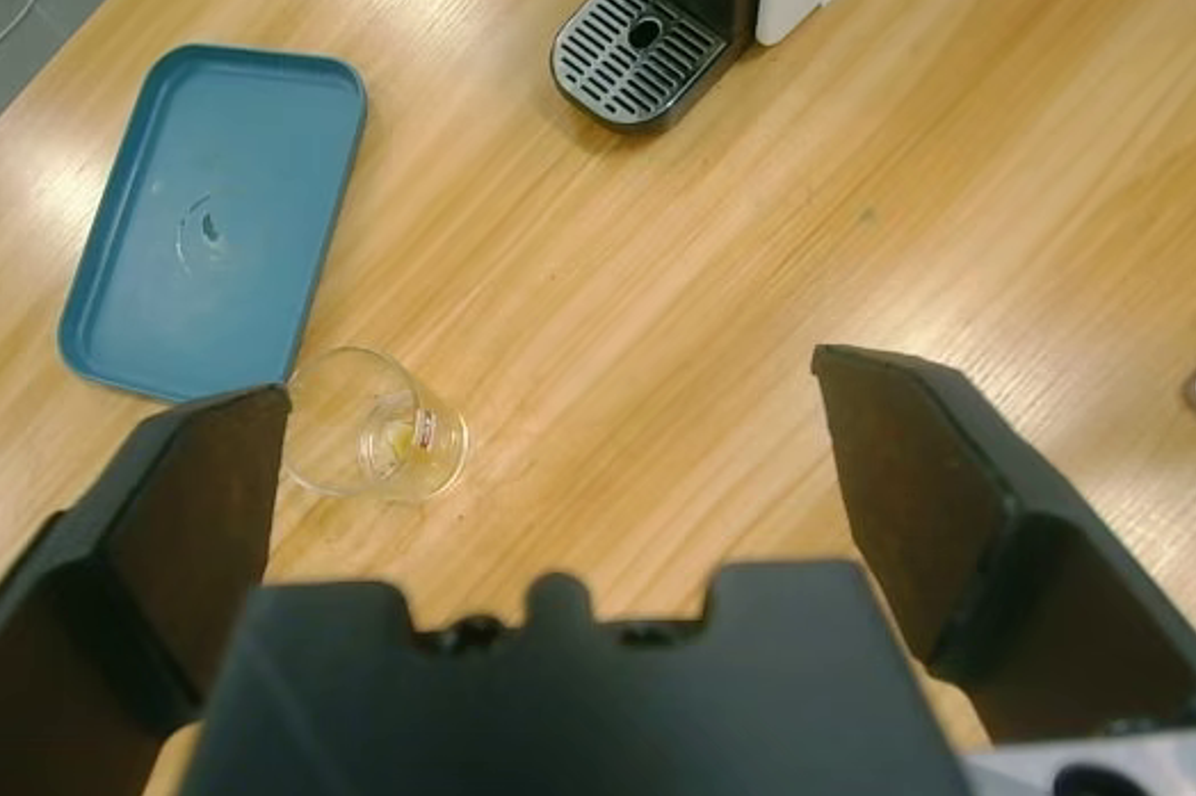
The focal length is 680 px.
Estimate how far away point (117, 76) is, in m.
0.48
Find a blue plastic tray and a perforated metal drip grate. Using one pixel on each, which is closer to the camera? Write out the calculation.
Blue plastic tray: pixel (197, 277), depth ~ 44.0 cm
Perforated metal drip grate: pixel (633, 53), depth ~ 37.9 cm
Compare the depths: 37.9 < 44.0
Closer: perforated metal drip grate
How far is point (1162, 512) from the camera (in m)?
0.32
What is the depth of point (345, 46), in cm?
44.7
